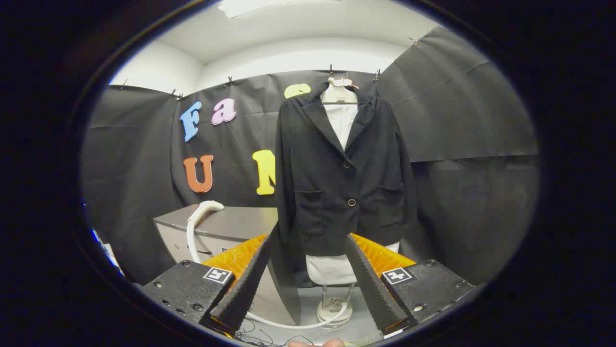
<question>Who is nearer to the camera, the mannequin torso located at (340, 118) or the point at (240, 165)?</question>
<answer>In the comparison between the mannequin torso located at (340, 118) and the point at (240, 165), the closer to the camera is the mannequin torso located at (340, 118).</answer>
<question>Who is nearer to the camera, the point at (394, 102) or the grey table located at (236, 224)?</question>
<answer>In the comparison between the point at (394, 102) and the grey table located at (236, 224), the closer to the camera is the grey table located at (236, 224).</answer>
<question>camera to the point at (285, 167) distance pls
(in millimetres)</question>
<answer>The point at (285, 167) has a depth from the camera of 488mm.</answer>
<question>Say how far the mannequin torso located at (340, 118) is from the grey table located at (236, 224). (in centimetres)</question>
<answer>The real-world distance between the mannequin torso located at (340, 118) and the grey table located at (236, 224) is approximately 52.5cm.</answer>
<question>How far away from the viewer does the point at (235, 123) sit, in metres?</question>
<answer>The point at (235, 123) appears at a camera distance of 0.877m.</answer>
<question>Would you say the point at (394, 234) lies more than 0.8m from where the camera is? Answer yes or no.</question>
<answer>No</answer>
